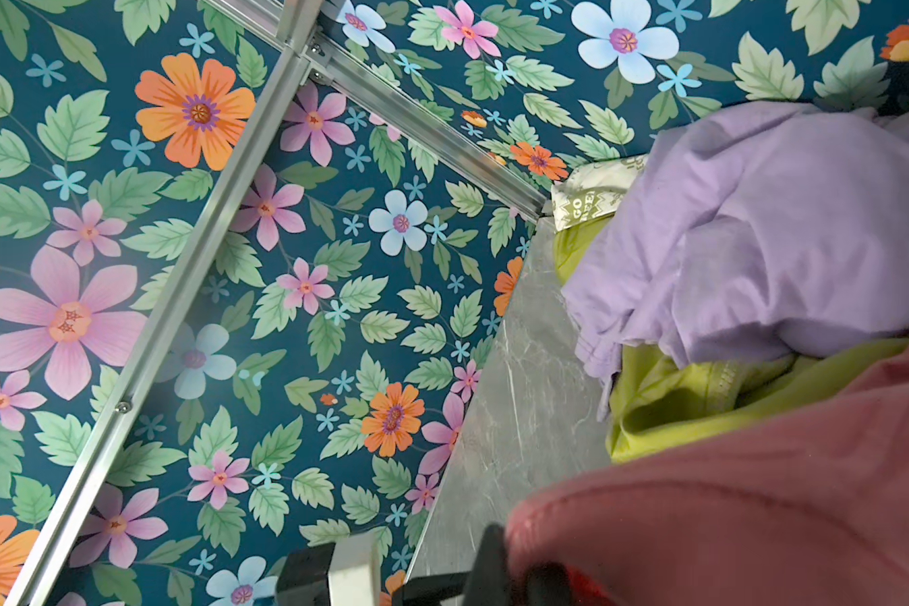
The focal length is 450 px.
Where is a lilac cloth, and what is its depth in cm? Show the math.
Pixel: (803, 231)
Edge pixels: (833, 114), (863, 340)
Apparent size = √((863 − 833)² + (340 − 114)²) = 228 px
Physical size ≈ 11.2 cm
Distance from the camera = focal length × physical size ÷ apparent size = 450 × 11.2 ÷ 228 = 22.1 cm
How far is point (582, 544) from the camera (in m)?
0.084
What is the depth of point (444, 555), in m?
0.586
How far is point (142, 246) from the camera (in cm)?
51.4
